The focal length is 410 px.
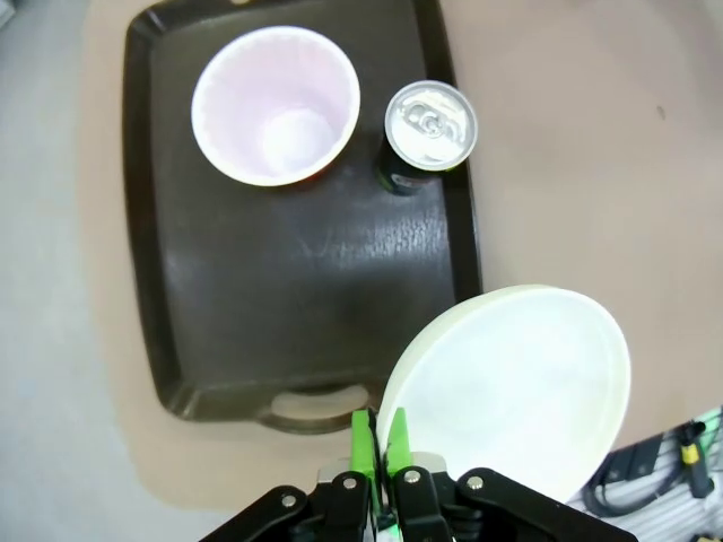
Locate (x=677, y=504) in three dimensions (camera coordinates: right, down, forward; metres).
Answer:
(0.604, 0.434, 0.522)

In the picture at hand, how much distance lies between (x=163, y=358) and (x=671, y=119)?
0.562 metres

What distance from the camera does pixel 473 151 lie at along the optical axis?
0.329 metres

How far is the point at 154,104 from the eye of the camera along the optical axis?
32.2cm

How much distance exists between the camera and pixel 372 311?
0.340 meters

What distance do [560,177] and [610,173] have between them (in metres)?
0.058

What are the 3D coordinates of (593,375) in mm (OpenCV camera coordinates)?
(89, 37, 136)

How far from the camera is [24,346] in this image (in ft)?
2.128

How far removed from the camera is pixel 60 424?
662 millimetres

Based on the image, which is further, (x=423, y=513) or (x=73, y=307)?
(x=73, y=307)

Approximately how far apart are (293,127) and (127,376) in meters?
0.284

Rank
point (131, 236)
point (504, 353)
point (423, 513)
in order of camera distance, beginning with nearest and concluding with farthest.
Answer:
point (423, 513)
point (504, 353)
point (131, 236)

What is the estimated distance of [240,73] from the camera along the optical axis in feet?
0.770

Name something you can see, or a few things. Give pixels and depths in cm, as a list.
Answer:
- red cup (276, 104): 30.3 cm

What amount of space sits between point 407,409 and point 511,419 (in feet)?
0.145

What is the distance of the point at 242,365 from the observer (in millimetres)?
345

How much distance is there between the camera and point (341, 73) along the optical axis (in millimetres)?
221

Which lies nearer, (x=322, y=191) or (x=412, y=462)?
(x=412, y=462)
